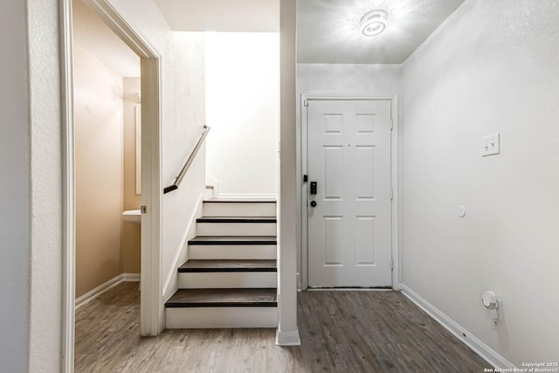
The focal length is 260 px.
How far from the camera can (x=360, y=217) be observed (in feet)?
8.77

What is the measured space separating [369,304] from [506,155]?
1.59 metres

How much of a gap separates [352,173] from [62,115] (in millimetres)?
2313

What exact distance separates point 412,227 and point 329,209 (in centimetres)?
79

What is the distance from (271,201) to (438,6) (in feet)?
7.01

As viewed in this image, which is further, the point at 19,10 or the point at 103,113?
the point at 103,113

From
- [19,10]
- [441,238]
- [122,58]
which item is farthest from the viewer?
[122,58]

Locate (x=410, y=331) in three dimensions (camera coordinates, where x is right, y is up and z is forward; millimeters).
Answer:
(963, -1062, 1880)

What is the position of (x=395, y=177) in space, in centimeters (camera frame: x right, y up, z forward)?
(120, 9, 266)

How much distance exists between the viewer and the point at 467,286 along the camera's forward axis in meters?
1.75

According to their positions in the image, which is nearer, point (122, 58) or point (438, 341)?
point (438, 341)

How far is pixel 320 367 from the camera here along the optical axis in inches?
58.8

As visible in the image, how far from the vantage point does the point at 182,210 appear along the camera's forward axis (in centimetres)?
225

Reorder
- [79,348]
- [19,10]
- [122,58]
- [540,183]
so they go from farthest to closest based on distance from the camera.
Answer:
[122,58] → [79,348] → [540,183] → [19,10]

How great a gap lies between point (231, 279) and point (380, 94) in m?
2.29

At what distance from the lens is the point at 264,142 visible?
3506 mm

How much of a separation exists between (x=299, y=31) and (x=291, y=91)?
2.36ft

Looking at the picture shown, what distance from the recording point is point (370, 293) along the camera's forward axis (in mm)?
2572

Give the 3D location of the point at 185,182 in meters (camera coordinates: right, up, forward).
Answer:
(-0.86, 0.04, 2.35)

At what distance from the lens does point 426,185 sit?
2.22 m

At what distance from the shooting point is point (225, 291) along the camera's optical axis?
2047 mm

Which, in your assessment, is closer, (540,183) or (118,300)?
(540,183)

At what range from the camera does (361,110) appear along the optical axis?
266cm
